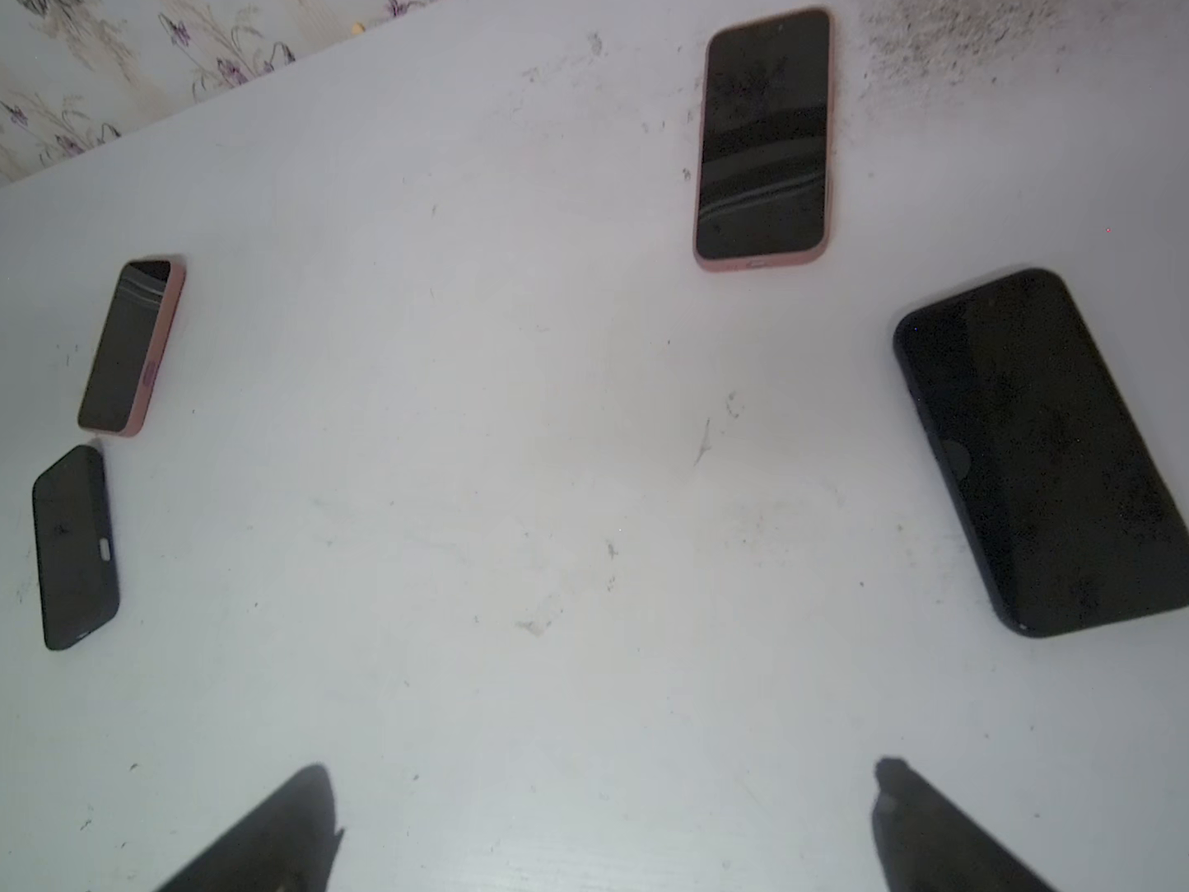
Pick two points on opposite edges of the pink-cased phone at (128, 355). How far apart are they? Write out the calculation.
Real span ≈ 15.2 cm
Opposite edges: (106, 434), (157, 257)
Span in pixels = √((157 − 106)² + (434 − 257)²) = 184 px
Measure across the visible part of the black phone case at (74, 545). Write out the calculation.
Real span ≈ 15.3 cm
Opposite edges: (66, 455), (83, 637)
Span in pixels = √((83 − 66)² + (637 − 455)²) = 183 px
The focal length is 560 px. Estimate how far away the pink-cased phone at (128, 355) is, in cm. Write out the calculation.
Depth = focal length × real span ÷ span in pixels = 560 × 15.2 ÷ 184 = 46.3 cm
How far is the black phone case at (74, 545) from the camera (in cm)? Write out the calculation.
Depth = focal length × real span ÷ span in pixels = 560 × 15.3 ÷ 183 = 46.8 cm
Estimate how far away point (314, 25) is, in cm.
50.2
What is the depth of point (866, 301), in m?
0.30
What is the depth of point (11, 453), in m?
0.53
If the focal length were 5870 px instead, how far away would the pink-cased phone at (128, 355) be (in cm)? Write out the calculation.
Depth = focal length × real span ÷ span in pixels = 5870 × 15.2 ÷ 184 = 484.9 cm
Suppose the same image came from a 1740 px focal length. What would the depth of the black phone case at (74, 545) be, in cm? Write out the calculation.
Depth = focal length × real span ÷ span in pixels = 1740 × 15.3 ÷ 183 = 145.5 cm
